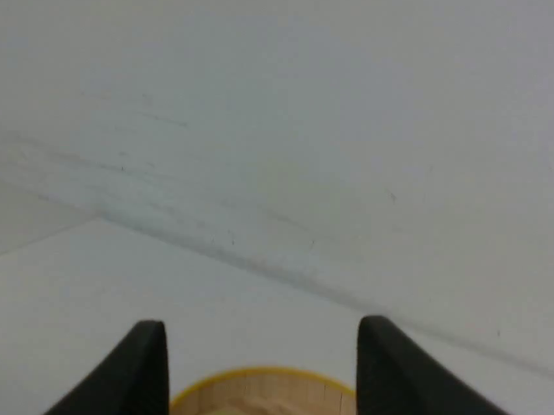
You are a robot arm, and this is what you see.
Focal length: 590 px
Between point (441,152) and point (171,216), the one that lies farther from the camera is point (171,216).
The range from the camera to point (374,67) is 724 mm.
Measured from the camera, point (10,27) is 1105 mm away.
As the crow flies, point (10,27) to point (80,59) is 198 mm.
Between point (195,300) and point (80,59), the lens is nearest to point (195,300).
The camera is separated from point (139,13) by 910 mm.
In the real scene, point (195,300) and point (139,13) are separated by 452 mm, point to point.
